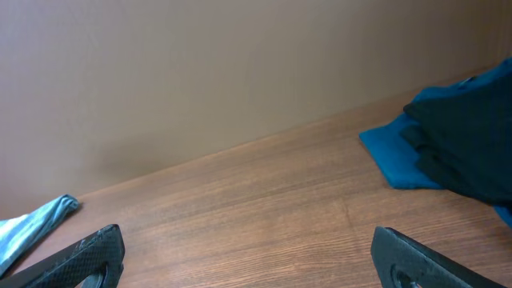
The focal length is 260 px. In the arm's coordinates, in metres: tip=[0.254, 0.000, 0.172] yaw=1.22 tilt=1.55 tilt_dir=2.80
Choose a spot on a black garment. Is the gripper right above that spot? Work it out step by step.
Black garment: pixel (459, 139)
Going straight down, the gripper lands: below the picture
Gap right in the picture: about 0.213 m
Gap up in the picture: about 0.212 m
Picture right, in the arm's axes = (cos(yaw), sin(yaw)) = (cos(1.22), sin(1.22)) = (0.344, 0.939)
Picture up, in the arm's axes = (-sin(yaw), cos(yaw)) = (-0.939, 0.344)
Move = gap right * picture right + gap up * picture up = 0.213 * (0.344, 0.939) + 0.212 * (-0.939, 0.344) = (-0.126, 0.273) m
Goal = tip + move = (0.254, 0.000) + (-0.126, 0.273) = (0.128, 0.273) m
Distance to move = sqrt((-0.126)^2 + 0.273^2) = 0.301 m
Lined up (within 0.02 m)? 0.301 >= 0.02, so no
